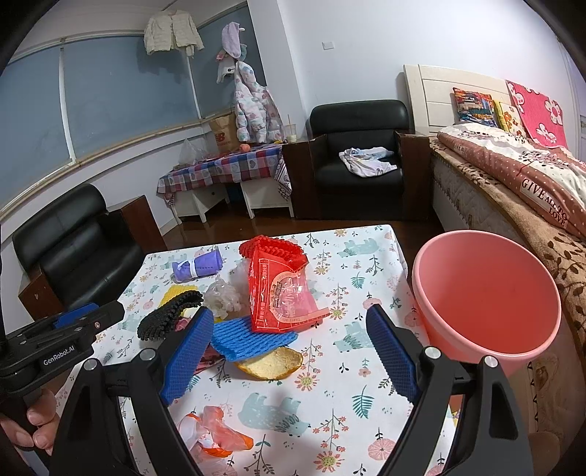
How far is the spot at pixel <139, 114> from where the picture was taken? [centimetres] Just the number.
Answer:
145.3
Who is nearer to the camera, the spot at pixel <427, 205> or the spot at pixel <385, 376>?
Answer:
spot at pixel <385, 376>
Camera-to-spot at pixel <455, 381> range? [centimetres] Just the number.
Answer:
5.5
